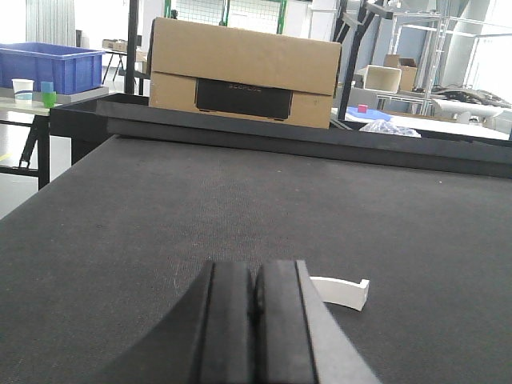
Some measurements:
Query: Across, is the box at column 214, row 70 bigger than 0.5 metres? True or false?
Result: false
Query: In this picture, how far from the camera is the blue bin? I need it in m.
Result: around 1.57 metres
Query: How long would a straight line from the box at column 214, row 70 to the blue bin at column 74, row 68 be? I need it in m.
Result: around 0.87 metres
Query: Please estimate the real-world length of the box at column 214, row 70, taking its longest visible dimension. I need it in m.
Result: around 0.46 metres
